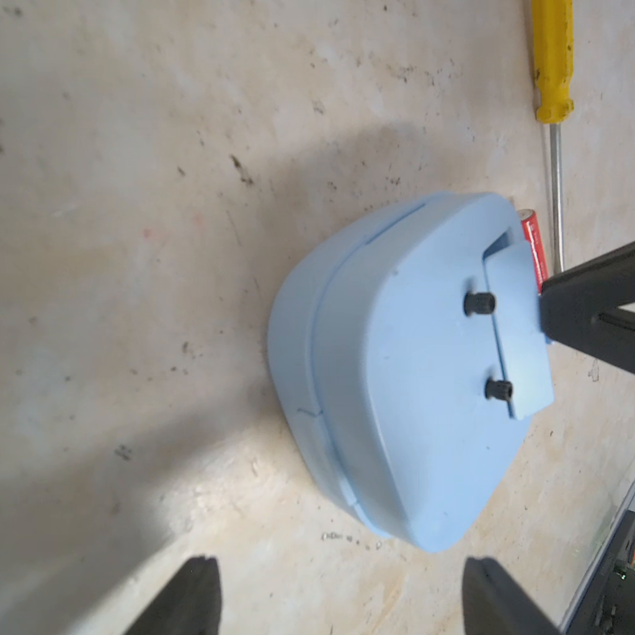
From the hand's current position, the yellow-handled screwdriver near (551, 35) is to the right.
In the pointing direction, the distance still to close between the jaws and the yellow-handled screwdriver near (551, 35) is 17.2 cm.
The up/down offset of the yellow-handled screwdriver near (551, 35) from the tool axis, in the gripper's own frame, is 11.7 cm up.
